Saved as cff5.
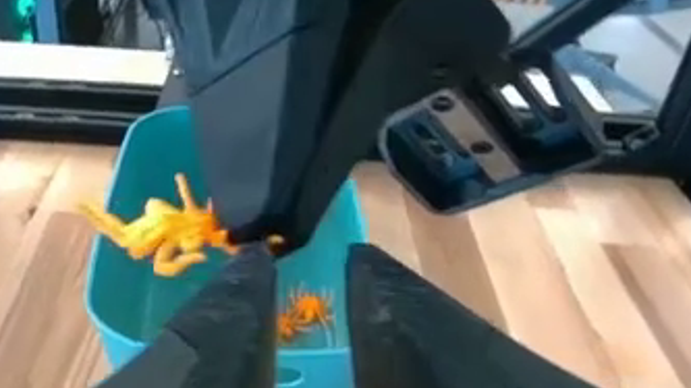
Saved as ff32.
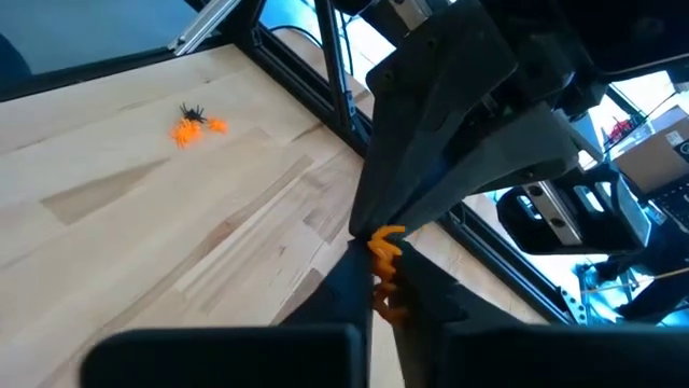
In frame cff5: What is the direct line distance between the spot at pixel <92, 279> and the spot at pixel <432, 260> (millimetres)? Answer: Approximately 244mm.
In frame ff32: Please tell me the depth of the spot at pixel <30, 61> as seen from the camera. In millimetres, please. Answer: Approximately 351mm.
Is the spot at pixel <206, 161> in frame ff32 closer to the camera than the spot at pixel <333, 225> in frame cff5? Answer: Yes.
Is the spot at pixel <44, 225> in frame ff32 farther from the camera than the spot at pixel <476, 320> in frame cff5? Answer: Yes.
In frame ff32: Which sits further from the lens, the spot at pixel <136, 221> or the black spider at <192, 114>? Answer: The black spider at <192, 114>.
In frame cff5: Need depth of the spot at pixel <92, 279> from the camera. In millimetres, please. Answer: Approximately 295mm.
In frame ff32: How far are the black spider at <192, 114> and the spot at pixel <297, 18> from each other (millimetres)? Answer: Approximately 398mm.
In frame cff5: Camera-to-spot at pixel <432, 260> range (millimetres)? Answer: Approximately 468mm.
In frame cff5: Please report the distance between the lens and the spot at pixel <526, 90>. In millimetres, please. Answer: Approximately 194mm.
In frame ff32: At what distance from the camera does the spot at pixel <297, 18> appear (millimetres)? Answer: Approximately 709mm.
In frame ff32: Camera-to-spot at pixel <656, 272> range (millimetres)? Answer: Approximately 2199mm.
